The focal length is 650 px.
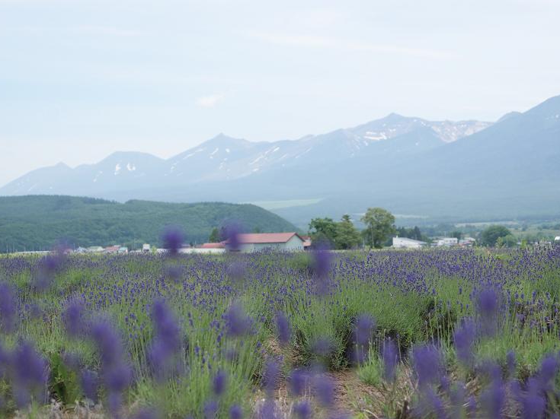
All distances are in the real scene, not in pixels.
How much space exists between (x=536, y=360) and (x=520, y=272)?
2.46 meters

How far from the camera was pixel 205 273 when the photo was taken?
7.22m

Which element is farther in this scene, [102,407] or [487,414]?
[102,407]

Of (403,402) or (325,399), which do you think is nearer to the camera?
(325,399)

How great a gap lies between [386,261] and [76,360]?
4511 millimetres

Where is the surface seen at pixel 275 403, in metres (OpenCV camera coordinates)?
(-0.02, 1.00, 3.32)

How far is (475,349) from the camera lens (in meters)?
4.03

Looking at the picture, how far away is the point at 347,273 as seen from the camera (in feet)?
21.6

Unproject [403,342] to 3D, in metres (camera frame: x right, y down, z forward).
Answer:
(1.01, 1.09, 5.29)

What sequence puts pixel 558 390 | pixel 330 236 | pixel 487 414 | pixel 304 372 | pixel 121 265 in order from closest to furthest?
pixel 487 414
pixel 558 390
pixel 304 372
pixel 121 265
pixel 330 236

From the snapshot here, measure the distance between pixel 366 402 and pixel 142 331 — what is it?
167 cm

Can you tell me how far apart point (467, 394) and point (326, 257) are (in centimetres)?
349

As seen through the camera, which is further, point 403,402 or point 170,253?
point 170,253

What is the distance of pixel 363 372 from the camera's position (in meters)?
4.45

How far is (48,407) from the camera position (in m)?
3.73

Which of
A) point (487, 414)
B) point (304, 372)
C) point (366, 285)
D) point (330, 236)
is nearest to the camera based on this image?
point (487, 414)

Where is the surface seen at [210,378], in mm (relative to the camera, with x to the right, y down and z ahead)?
(-353, 861, 3299)

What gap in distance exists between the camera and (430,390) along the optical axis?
3.25m

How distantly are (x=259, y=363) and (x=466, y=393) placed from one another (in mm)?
1676

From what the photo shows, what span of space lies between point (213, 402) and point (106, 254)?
10297 mm

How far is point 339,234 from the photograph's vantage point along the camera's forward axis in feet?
183

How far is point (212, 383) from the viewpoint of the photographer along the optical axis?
3123 millimetres

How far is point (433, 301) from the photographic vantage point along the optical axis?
19.3ft
